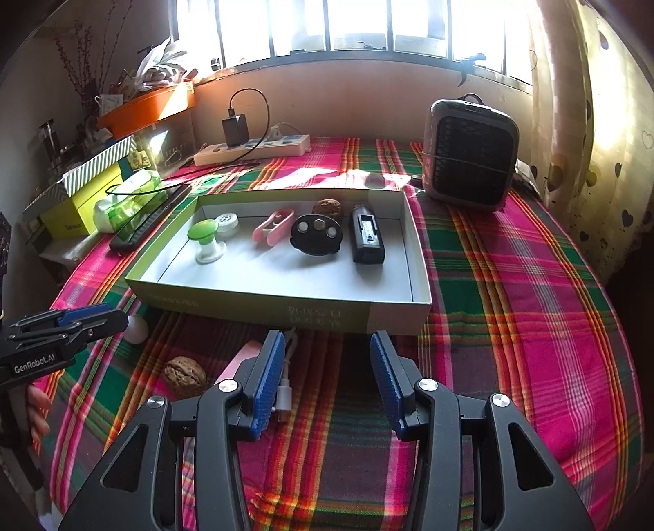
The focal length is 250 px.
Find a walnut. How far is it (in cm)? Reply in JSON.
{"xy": [327, 206], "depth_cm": 23.8}
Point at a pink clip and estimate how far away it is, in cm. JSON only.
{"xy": [272, 229], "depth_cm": 23.2}
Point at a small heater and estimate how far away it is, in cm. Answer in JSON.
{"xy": [470, 155], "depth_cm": 22.8}
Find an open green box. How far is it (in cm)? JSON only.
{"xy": [262, 296], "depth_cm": 15.1}
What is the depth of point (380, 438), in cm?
11.9
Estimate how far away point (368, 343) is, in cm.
16.6
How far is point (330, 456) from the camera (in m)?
0.114
